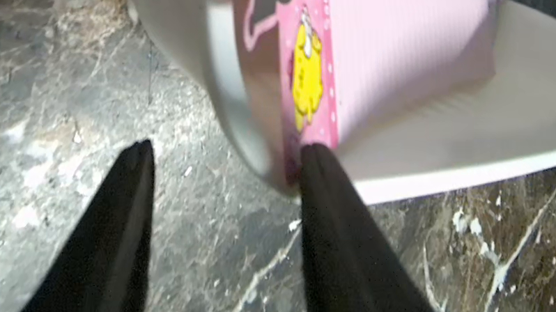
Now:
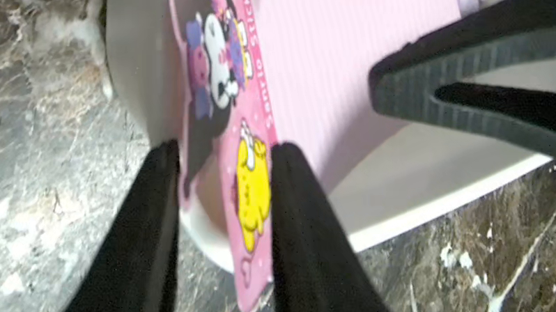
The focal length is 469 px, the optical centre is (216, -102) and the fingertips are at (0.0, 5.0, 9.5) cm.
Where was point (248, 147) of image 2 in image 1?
[306, 35]
